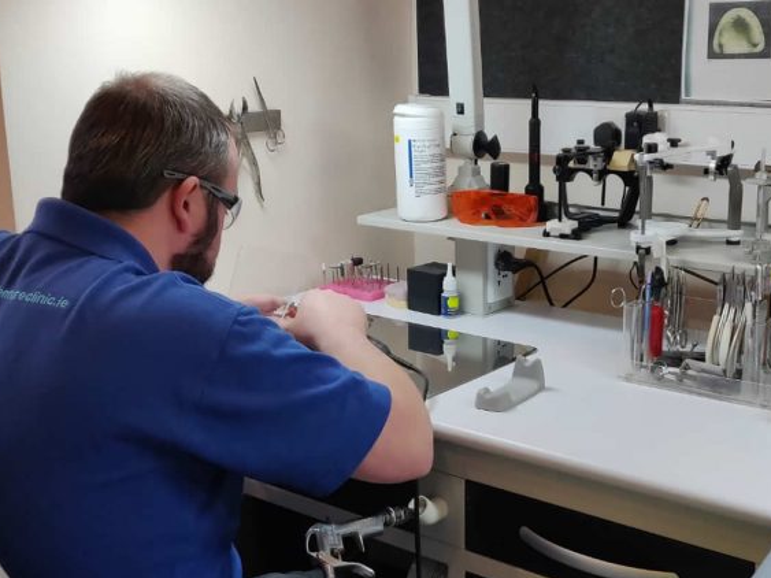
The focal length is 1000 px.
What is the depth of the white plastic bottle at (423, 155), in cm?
197.3
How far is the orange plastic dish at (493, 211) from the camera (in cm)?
194.1
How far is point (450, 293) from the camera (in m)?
2.01
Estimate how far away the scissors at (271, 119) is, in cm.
208.4
